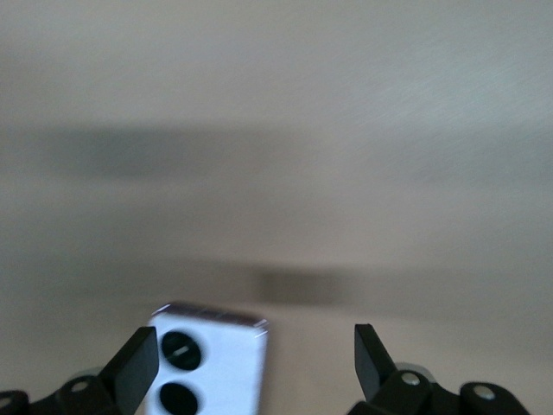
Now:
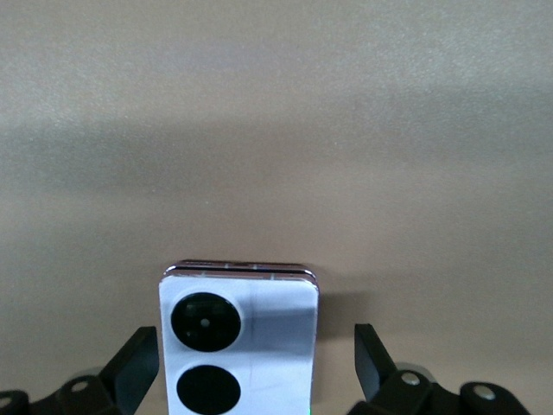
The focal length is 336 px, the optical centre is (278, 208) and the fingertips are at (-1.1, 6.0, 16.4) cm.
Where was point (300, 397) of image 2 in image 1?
[243, 412]
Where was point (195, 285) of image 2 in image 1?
[178, 323]
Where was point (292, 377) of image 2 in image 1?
[238, 397]
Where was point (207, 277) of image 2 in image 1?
[187, 318]
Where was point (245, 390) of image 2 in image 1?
[204, 405]
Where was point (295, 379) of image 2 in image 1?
[240, 398]
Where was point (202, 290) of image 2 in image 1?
[183, 327]
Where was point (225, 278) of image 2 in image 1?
[199, 321]
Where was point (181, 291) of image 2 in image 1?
[168, 325]
